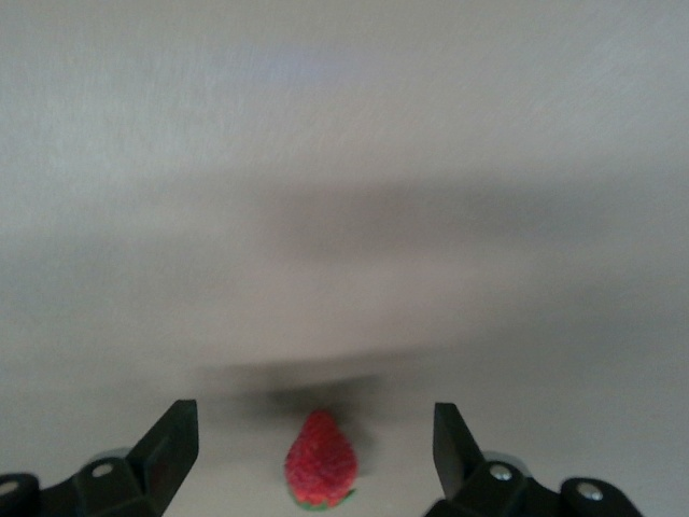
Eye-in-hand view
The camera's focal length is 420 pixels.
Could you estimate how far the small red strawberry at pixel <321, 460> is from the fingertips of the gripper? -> 0.9 in
